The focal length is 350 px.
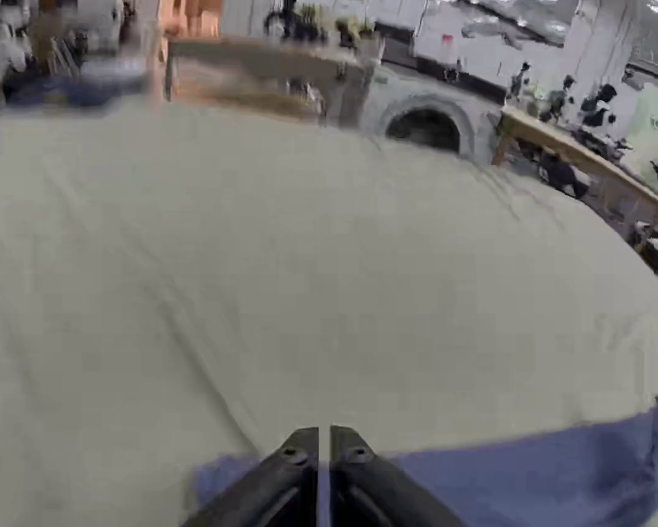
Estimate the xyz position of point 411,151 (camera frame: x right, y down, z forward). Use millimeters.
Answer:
(226, -305, 913)

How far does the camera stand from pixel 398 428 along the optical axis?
260 millimetres

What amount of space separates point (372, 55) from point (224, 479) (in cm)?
145.9

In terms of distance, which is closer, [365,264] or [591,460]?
[591,460]

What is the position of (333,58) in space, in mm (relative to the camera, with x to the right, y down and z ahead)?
(20, -819, 1252)

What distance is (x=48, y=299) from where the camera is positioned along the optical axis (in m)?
0.250

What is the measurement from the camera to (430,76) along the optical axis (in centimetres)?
121.7

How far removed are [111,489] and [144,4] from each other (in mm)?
6786

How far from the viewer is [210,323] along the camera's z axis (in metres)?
0.289

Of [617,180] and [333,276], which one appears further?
[617,180]

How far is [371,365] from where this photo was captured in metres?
0.305

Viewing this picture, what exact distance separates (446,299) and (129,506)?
0.384 metres

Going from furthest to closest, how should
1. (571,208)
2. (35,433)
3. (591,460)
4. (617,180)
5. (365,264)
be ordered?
(617,180)
(571,208)
(365,264)
(591,460)
(35,433)

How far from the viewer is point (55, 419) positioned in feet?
0.588

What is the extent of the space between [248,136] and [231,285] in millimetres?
467

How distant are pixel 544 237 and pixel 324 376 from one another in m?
0.639

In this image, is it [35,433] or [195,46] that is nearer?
[35,433]

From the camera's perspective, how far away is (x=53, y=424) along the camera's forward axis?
17.6 cm

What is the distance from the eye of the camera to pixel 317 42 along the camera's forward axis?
2.308m

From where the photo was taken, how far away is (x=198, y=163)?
530 millimetres

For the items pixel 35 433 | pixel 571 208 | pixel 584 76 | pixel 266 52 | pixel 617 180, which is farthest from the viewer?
pixel 584 76

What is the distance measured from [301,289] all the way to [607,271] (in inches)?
29.46

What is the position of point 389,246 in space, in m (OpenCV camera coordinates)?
(0.083, -0.024, 0.475)
